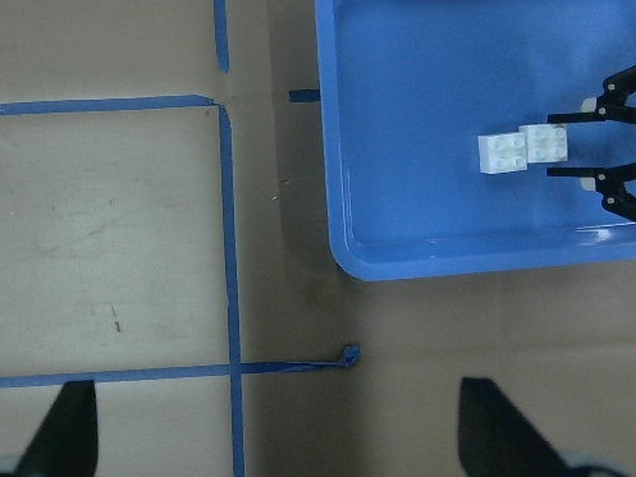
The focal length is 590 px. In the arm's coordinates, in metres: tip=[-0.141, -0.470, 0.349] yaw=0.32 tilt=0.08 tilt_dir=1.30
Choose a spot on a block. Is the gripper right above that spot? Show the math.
Block: pixel (503, 151)
Where the gripper would land: (235, 218)
Offset right in the picture ≈ 0.226 m
Offset up in the picture ≈ 0.055 m
Picture right, in the arm's axes = (cos(yaw), sin(yaw)) = (cos(0.32), sin(0.32)) = (0.949, 0.315)
Picture up, in the arm's axes = (-sin(yaw), cos(yaw)) = (-0.315, 0.949)
Move = offset right × picture right + offset up × picture up = 0.226 × (0.949, 0.315) + 0.055 × (-0.315, 0.949) = (0.197, 0.123) m
Goal = tip + move = (-0.141, -0.470) + (0.197, 0.123) = (0.056, -0.347) m
Distance to move = √(0.197² + 0.123²) = 0.232 m
Lined up (within 0.02 m)? 0.232 ≥ 0.02, so no
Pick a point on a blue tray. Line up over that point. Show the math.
Blue tray: pixel (452, 45)
Where the gripper would land: (235, 218)
Offset right in the picture ≈ 0.189 m
Offset up in the picture ≈ 0.146 m
Picture right, in the arm's axes = (cos(yaw), sin(yaw)) = (cos(0.32), sin(0.32)) = (0.949, 0.315)
Picture up, in the arm's axes = (-sin(yaw), cos(yaw)) = (-0.315, 0.949)
Move = offset right × picture right + offset up × picture up = 0.189 × (0.949, 0.315) + 0.146 × (-0.315, 0.949) = (0.133, 0.198) m
Goal = tip + move = (-0.141, -0.470) + (0.133, 0.198) = (-0.008, -0.272) m
Distance to move = √(0.133² + 0.198²) = 0.239 m
Lined up already (within 0.02 m)? 0.239 ≥ 0.02, so no
